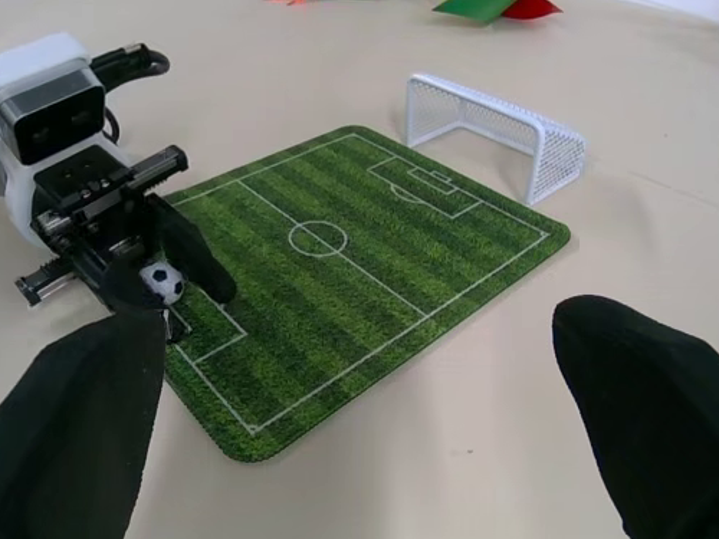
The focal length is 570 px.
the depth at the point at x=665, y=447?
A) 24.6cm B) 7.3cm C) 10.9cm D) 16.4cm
B)
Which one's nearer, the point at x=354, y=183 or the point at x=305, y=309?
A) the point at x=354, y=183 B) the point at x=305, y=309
B)
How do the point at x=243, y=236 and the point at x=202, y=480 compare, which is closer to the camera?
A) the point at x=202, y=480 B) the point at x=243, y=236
A)
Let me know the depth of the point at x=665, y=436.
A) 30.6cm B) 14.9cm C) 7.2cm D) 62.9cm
C)
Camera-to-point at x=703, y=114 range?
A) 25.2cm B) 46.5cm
B)
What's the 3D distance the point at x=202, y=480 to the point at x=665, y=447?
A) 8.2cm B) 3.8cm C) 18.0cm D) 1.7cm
C)
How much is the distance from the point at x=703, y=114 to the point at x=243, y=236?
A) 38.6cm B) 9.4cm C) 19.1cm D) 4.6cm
A)
